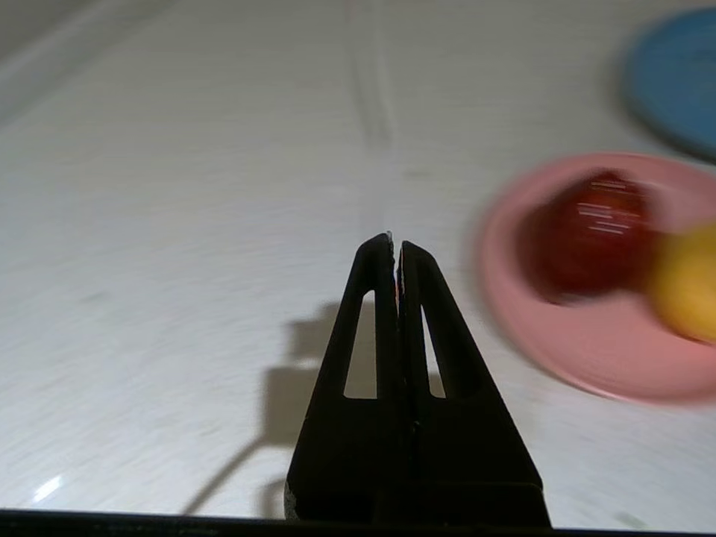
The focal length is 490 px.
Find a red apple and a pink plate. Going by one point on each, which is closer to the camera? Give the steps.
Red apple: pixel (588, 237), depth ≈ 26.6 cm
Pink plate: pixel (598, 341), depth ≈ 30.7 cm
Comparison: 26.6 < 30.7
Closer to the camera: red apple
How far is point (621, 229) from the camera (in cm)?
26.0
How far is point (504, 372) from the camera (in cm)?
30.7
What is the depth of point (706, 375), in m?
0.287
